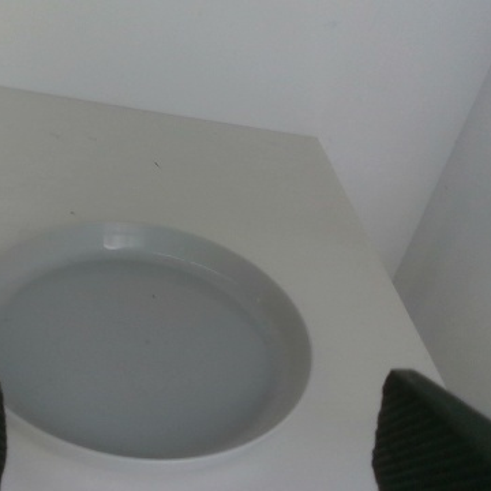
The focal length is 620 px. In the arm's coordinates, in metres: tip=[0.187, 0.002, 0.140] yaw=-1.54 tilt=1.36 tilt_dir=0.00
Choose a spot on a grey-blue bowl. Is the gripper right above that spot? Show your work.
Grey-blue bowl: at (139, 338)
Spot straight below the gripper: below the image
Error right in the image ≈ 0.001 m
Error up in the image ≈ 0.177 m
Image right, in the arm's axes = (cos(yaw), sin(yaw)) = (cos(-1.54), sin(-1.54)) = (0.031, -1.000)
Image up, in the arm's axes = (-sin(yaw), cos(yaw)) = (1.000, 0.031)
Move = error right × image right + error up × image up = 0.001 × (0.031, -1.000) + 0.177 × (1.000, 0.031) = (0.177, 0.004) m
New position = tip + move = (0.187, 0.002) + (0.177, 0.004) = (0.364, 0.006) m
Distance to move = √(0.177² + 0.004²) = 0.177 m
Lined up (within 0.02 m)? 0.177 ≥ 0.02, so no
